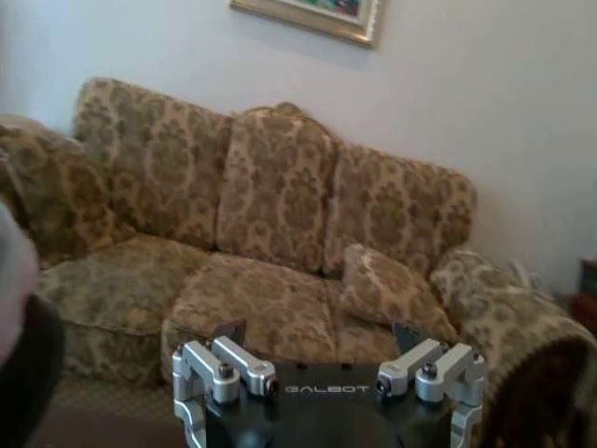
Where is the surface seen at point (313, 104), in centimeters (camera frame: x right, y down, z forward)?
(7.3, -53.1, 173.0)

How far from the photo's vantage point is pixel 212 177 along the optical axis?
4.871ft

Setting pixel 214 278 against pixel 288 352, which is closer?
pixel 288 352

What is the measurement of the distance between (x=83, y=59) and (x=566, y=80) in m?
2.735

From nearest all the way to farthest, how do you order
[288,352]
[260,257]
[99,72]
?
[288,352]
[260,257]
[99,72]

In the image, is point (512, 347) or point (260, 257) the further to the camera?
point (260, 257)

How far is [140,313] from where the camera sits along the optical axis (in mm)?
954

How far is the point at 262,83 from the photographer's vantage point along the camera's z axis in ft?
5.605

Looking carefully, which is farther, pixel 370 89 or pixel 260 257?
pixel 370 89

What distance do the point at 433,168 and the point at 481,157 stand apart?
48.6 cm

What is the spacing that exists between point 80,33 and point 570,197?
2.931m

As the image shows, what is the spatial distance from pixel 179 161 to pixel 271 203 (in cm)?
47.0

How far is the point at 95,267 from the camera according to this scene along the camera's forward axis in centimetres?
107.0

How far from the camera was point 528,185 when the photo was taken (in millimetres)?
1821

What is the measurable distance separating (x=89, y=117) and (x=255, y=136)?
0.779m

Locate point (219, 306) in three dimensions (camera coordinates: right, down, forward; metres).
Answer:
(-0.274, 0.198, 1.019)

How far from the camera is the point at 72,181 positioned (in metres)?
1.123

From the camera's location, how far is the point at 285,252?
148.7 centimetres

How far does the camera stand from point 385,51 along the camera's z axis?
1696 millimetres

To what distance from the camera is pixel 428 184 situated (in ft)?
4.953

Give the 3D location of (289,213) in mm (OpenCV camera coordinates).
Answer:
(-56, -55, 1489)

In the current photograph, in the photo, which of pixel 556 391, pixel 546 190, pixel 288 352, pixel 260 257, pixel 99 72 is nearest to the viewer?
pixel 288 352

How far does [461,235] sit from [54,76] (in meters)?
2.285
